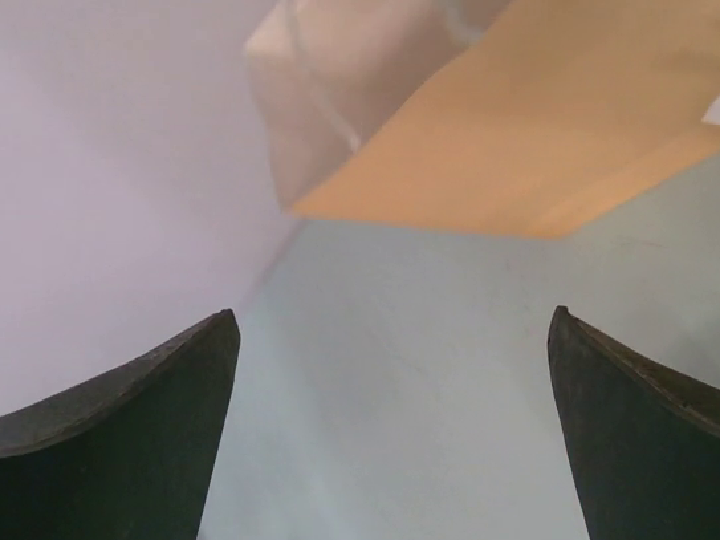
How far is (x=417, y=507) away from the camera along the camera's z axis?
596 mm

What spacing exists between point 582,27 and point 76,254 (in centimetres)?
59.3

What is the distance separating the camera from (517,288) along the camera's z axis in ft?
1.656

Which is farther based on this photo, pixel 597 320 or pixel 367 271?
pixel 367 271

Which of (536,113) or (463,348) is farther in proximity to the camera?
(463,348)

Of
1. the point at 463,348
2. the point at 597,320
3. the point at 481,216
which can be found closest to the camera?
the point at 481,216

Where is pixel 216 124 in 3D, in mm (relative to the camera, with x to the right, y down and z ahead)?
(-142, -146, 580)

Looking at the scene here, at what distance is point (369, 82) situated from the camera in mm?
267

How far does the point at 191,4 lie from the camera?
47.5 centimetres

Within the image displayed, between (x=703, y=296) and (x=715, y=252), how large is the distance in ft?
0.104

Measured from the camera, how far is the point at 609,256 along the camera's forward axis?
17.27 inches

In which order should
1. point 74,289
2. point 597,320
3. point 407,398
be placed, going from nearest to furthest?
point 597,320, point 407,398, point 74,289

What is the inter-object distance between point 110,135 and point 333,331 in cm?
32.9

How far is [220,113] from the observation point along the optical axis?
57.2 cm

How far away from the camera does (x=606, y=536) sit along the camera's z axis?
0.353 feet

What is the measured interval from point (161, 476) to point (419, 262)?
50.8 cm

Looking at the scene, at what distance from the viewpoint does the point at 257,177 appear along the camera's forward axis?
2.166ft

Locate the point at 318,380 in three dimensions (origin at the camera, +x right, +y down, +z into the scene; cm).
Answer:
(-5.1, 14.0, 73.4)

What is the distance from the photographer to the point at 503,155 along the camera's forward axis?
29.6cm

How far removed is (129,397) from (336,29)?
23.2 cm

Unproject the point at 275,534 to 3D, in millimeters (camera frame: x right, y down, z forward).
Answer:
(-117, 368, 807)

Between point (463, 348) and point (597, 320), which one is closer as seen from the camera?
point (597, 320)

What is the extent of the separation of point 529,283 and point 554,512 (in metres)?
0.195
